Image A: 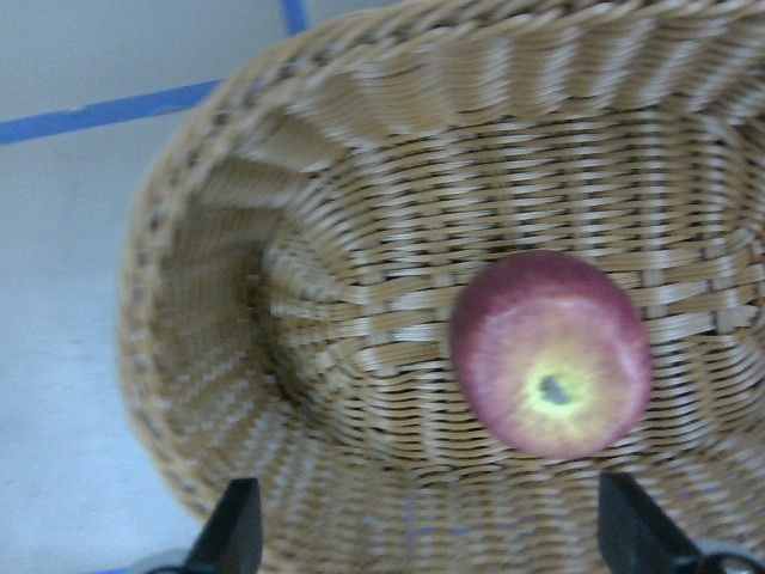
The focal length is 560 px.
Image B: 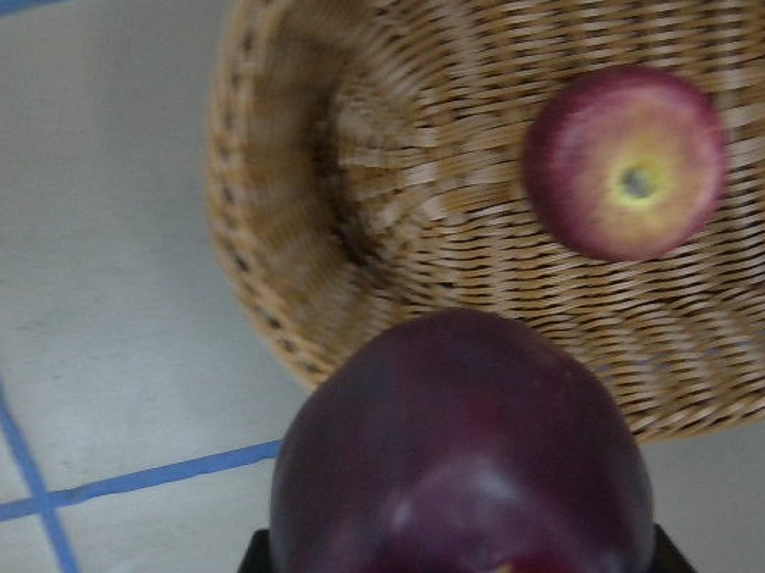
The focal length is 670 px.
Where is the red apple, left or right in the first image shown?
right

